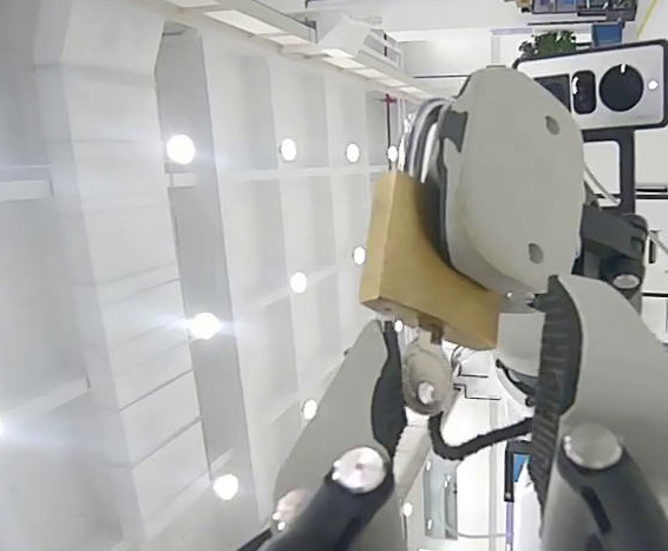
Looking at point (92,474) and the padlock at (414,260), the one further back is point (92,474).
Of the two, point (45,399) and point (483,153), the farther is point (45,399).
Depth-wise, of point (195,207) and point (31,303), the nearer is point (31,303).
